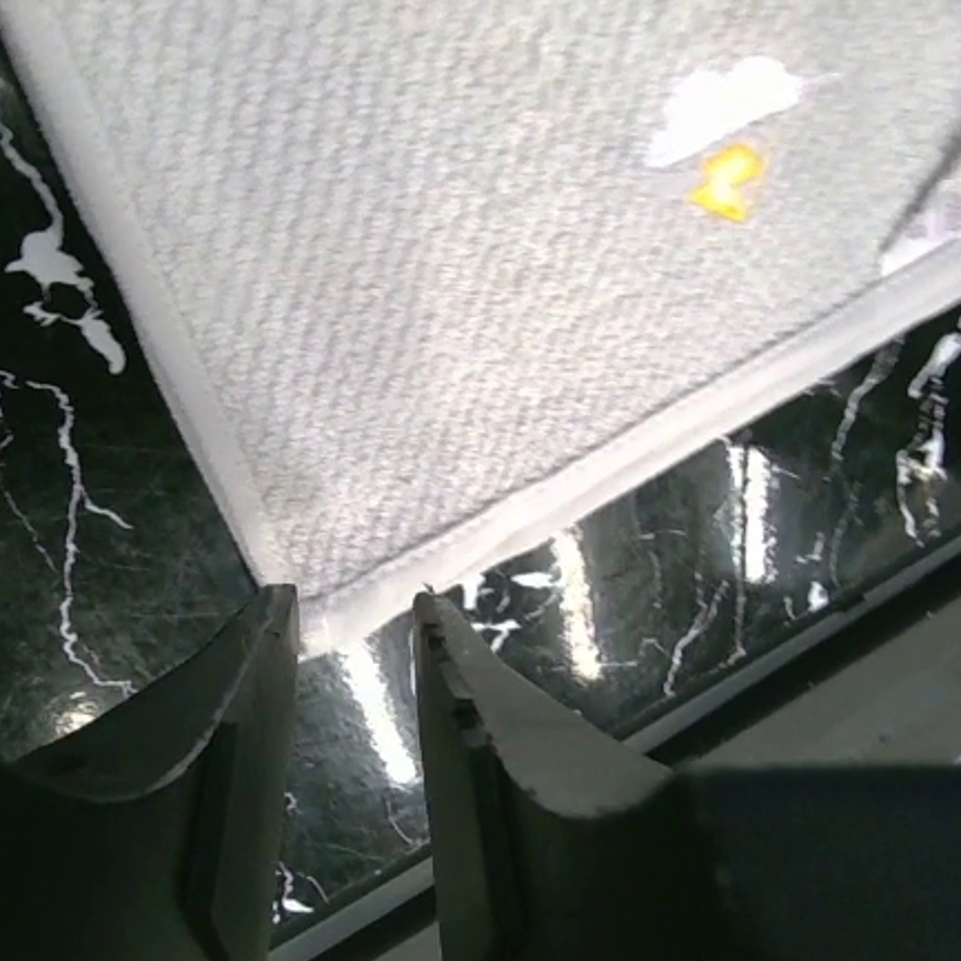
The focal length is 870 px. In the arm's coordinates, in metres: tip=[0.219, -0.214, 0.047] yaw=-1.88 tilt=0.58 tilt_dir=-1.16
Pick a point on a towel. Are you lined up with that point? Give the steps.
Towel: at (467, 238)
Going straight down, the gripper lands at: (277, 519)
Error right in the image ≈ 0.039 m
Error up in the image ≈ 0.055 m
Image right, in the arm's axes = (cos(yaw), sin(yaw)) = (cos(-1.88), sin(-1.88)) = (-0.304, -0.953)
Image up, in the arm's axes = (-sin(yaw), cos(yaw)) = (0.953, -0.304)
Move = error right × image right + error up × image up = 0.039 × (-0.304, -0.953) + 0.055 × (0.953, -0.304) = (0.041, -0.054) m
Goal = tip + move = (0.219, -0.214) + (0.041, -0.054) = (0.260, -0.268) m
Distance to move = √(0.041² + (-0.054)²) = 0.068 m
Lined up (within 0.02 m)? 0.068 ≥ 0.02, so no
